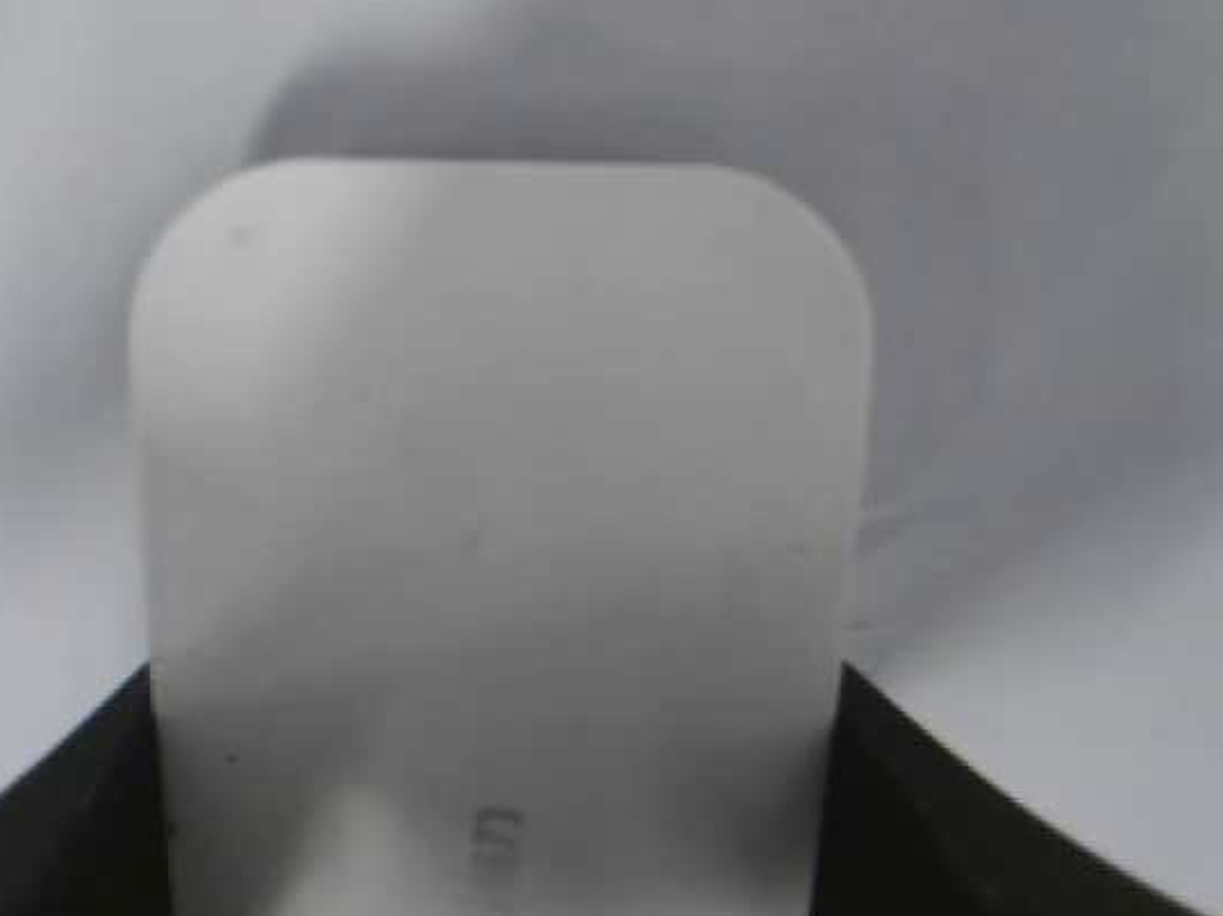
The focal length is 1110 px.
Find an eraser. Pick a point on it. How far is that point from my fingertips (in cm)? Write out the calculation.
Where the fingertips would meet: at (490, 722), depth ≈ 12.1 cm
Eraser: at (498, 505), depth ≈ 9.1 cm
Forward = object depth − fingertip depth = 9.1 − 12.1 = -3.0 cm
Right of the fingertips ≈ 0.1 cm
Down from the fingertips ≈ -2.4 cm
Straight-line distance = √(forward² + right² + down²) = √((-3.0)² + 0.1² + (-2.4)²) = 3.8 cm
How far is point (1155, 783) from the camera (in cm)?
15.5
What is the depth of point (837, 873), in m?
0.10
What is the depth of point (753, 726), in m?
0.10
